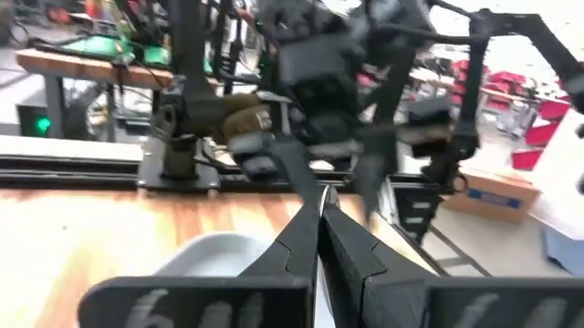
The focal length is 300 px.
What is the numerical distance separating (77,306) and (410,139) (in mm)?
346

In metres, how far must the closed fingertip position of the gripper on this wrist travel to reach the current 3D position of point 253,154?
0.161

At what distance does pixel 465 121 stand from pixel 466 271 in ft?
5.735

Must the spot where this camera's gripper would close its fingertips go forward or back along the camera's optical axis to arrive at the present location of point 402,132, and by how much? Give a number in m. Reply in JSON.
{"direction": "forward", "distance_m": 0.125}

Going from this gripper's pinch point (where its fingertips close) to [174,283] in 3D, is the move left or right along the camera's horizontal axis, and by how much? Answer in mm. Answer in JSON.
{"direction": "left", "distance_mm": 24}

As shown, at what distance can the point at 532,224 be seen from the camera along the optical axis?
292.0cm

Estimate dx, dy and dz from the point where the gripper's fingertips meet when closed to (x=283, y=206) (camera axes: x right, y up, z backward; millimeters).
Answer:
(-29, -53, -426)

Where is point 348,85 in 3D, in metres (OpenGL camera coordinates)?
(0.042, 0.063, -0.230)

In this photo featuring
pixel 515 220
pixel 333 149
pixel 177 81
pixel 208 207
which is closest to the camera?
pixel 333 149

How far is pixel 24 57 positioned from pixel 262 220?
134.5 cm

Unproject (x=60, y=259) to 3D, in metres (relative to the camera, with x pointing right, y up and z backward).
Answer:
(-0.262, -0.105, -0.329)

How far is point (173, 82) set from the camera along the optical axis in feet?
1.435

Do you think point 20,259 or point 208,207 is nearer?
point 20,259

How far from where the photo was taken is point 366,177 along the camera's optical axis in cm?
23.7

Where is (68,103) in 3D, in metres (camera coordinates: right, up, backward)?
(-1.104, 0.310, -1.435)

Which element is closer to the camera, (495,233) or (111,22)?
(111,22)

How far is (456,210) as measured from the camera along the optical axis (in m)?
2.802

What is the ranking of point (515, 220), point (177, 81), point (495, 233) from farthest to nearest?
point (515, 220) > point (495, 233) > point (177, 81)

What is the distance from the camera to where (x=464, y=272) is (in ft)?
6.495

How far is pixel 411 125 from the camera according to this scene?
0.757ft

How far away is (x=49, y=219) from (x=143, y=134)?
215.2cm

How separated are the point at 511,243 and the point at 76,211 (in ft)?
10.036

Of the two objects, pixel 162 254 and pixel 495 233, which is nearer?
pixel 162 254

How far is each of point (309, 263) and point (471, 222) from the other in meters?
3.124

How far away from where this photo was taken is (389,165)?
0.785 ft

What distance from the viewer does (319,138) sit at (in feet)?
0.815

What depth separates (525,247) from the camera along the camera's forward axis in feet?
8.124
